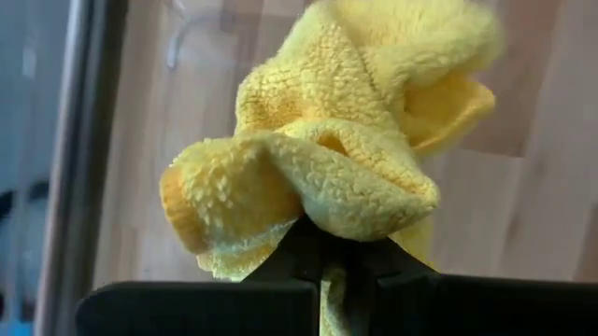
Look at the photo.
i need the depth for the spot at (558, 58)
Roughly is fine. Approximately 0.18 m.
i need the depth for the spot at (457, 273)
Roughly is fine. Approximately 0.19 m.
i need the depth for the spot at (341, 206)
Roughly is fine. Approximately 0.07 m.
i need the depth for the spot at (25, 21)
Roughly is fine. Approximately 0.22 m.
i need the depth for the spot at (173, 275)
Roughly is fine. Approximately 0.22 m.
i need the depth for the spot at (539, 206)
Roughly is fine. Approximately 0.18 m.
